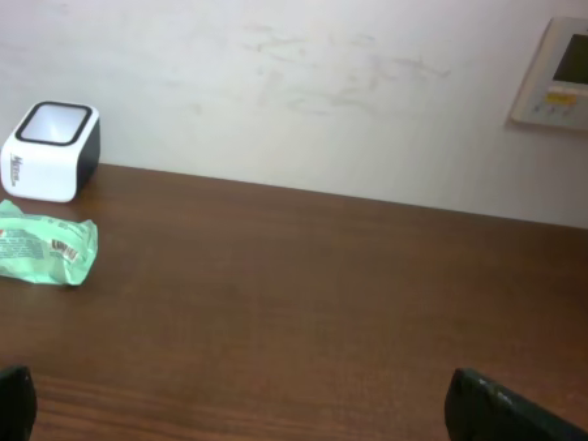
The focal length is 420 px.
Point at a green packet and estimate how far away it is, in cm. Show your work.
Location: (35, 248)
Endpoints: (14, 276), (25, 215)
Span in the image = √((25 - 14)² + (276 - 215)²) = 62 px
Physical span ≈ 5.3 cm
Depth = focal length × physical span / span in the image = 420 × 5.3 / 62 = 35.9 cm
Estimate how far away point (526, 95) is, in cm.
53.0
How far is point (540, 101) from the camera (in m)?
0.532
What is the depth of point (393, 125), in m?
0.569
